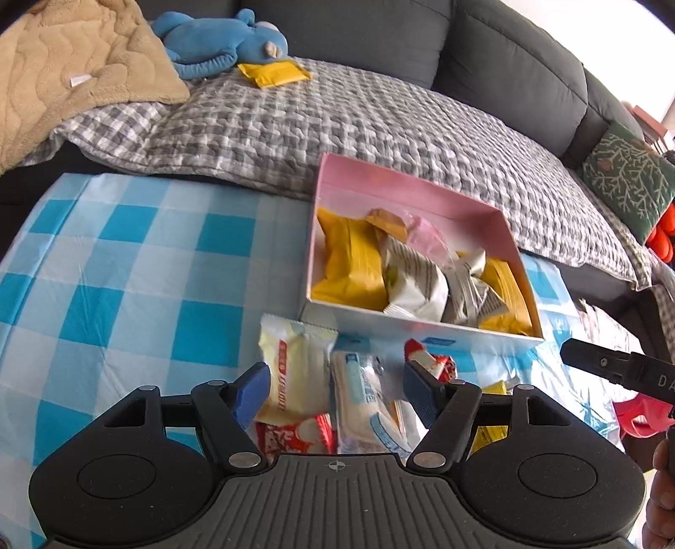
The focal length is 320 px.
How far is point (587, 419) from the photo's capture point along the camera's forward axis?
0.932 ft

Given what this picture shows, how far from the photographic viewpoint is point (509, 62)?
2.086 ft

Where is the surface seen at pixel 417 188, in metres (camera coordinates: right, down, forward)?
(0.097, -0.128, 0.367)

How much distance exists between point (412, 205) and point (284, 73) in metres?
0.338

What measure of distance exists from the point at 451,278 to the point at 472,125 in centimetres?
52.1

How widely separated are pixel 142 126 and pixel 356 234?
0.342 meters

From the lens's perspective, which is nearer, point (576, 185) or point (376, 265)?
point (376, 265)

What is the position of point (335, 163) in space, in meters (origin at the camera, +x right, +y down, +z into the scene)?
(-0.003, -0.148, 0.340)

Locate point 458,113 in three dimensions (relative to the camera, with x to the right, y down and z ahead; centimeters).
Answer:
(28.2, -41.9, 61.6)

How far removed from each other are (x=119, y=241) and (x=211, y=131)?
178mm

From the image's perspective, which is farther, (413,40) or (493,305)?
(413,40)

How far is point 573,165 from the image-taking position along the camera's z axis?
33.60 inches

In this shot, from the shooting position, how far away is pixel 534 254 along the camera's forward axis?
1.547ft

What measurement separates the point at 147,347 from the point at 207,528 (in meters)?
0.217

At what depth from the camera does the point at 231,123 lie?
34.5 cm

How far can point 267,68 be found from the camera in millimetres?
433

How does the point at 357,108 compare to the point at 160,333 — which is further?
the point at 357,108

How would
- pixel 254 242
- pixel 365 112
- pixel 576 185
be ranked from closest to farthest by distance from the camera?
pixel 254 242 → pixel 365 112 → pixel 576 185

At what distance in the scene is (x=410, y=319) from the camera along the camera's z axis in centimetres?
23.8

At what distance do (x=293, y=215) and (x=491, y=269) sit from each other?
0.226 meters

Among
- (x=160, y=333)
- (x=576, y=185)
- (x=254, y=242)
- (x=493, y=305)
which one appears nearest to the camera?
(x=160, y=333)

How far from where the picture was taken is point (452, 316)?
0.896 feet

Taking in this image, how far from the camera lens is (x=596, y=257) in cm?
51.3
